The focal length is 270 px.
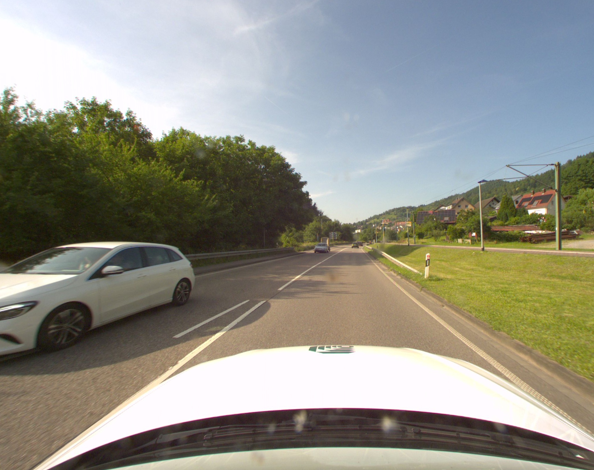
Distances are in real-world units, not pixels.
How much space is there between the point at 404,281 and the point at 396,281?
408mm

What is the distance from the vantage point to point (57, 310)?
4541 mm

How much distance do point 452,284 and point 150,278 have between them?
27.0 ft

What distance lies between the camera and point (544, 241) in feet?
106

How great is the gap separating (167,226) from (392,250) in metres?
26.0

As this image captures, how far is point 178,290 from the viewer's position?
6916 mm

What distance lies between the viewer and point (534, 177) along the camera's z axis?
66.0 feet

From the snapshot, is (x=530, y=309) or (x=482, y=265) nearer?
(x=530, y=309)

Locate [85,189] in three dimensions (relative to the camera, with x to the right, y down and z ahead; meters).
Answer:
(-7.53, -1.61, 10.91)

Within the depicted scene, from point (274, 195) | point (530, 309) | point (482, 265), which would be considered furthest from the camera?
point (274, 195)

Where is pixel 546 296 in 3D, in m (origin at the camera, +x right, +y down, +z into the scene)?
(6.10, 1.47, 6.02)

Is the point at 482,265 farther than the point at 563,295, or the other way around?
the point at 482,265

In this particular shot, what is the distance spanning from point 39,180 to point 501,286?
15.4 metres

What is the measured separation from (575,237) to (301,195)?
36.8 metres

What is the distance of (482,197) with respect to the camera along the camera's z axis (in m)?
16.6

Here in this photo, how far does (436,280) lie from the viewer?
896 centimetres

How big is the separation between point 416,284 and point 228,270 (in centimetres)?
1029

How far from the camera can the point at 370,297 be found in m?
7.46

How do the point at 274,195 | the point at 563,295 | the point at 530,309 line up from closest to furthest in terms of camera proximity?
the point at 530,309
the point at 563,295
the point at 274,195

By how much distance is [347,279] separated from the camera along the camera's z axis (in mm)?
11293

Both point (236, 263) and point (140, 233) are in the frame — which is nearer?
point (140, 233)

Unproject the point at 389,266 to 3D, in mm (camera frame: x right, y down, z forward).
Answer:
(5479, 1817, 15474)

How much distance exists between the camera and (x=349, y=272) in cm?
1396
